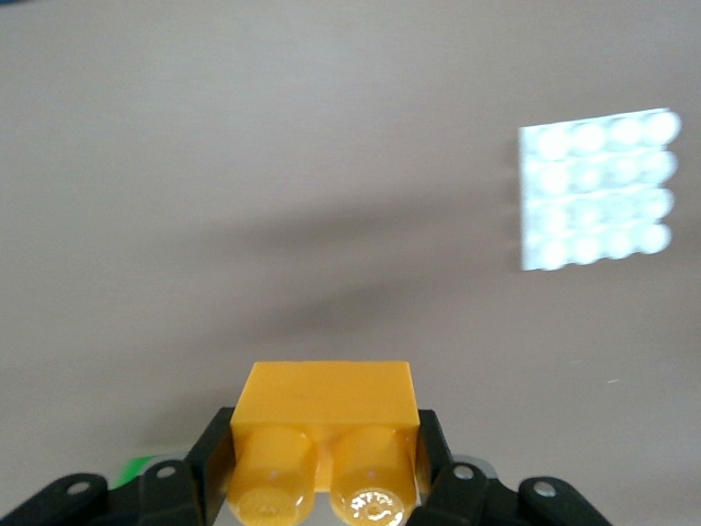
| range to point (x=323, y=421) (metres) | 0.137 |
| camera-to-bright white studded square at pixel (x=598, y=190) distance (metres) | 0.372 |
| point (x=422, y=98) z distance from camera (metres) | 0.346 |
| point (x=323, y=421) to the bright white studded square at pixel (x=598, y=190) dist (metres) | 0.347 |
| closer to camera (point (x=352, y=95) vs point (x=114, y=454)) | point (x=352, y=95) |
